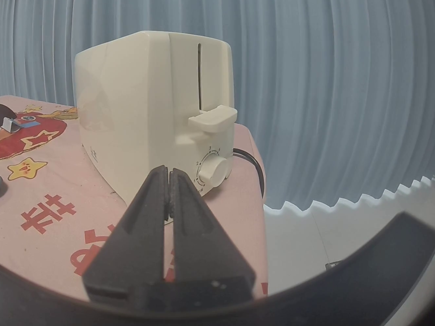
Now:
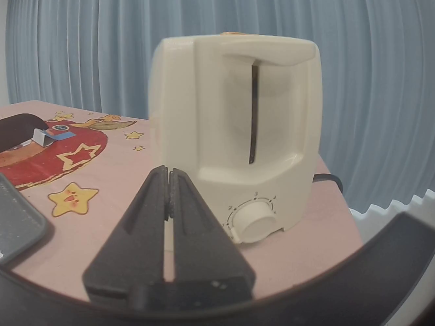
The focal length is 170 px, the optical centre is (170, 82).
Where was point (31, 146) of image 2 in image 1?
[1, 133]
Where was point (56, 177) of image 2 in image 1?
[17, 154]
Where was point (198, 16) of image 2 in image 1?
[166, 15]
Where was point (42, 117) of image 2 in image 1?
[13, 109]
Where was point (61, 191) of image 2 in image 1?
[18, 164]
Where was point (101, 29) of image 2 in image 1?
[74, 25]
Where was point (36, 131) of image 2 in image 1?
[5, 119]
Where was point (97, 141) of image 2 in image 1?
[57, 128]
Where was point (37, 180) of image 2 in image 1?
[1, 156]
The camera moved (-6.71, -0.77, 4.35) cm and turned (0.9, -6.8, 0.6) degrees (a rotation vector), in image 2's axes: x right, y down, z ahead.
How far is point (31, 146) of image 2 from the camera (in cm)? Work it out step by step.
Same point in image 1: (1, 133)
Lens distortion: too large to triangulate
Depth ≈ 27.1 cm
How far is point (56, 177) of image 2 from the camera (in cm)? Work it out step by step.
Same point in image 1: (17, 154)
Lens distortion: too large to triangulate
Depth ≈ 19.1 cm
